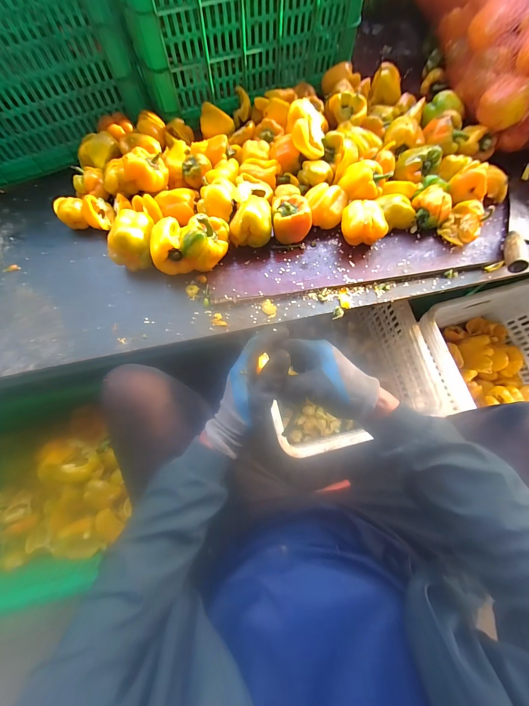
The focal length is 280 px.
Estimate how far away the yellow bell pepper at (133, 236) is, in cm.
55.2
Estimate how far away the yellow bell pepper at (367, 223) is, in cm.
56.0
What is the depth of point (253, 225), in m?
0.52
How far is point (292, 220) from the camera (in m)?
0.53
